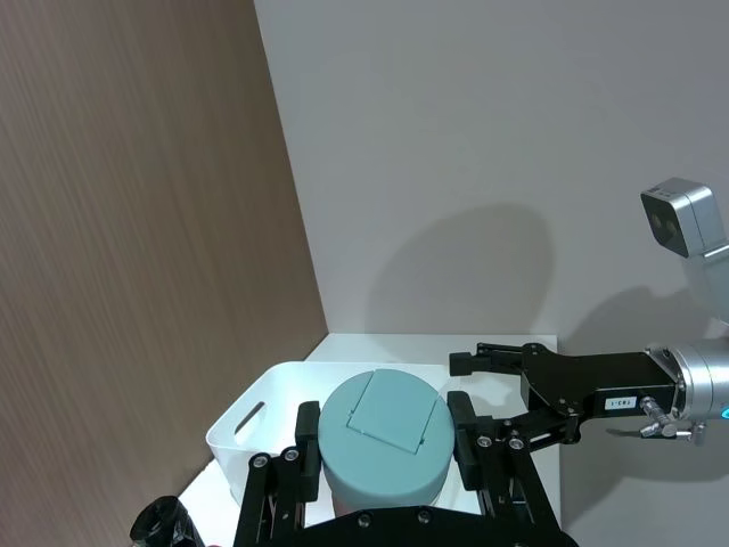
more distant: the grey-blue lid at (382, 438) or the point at (679, 408) ... the point at (679, 408)
distance camera to the point at (235, 144) ... 76.1cm
distance camera to the point at (318, 127) ... 85.1cm
farther item, the point at (673, 449) vs the point at (162, 47) ... the point at (673, 449)
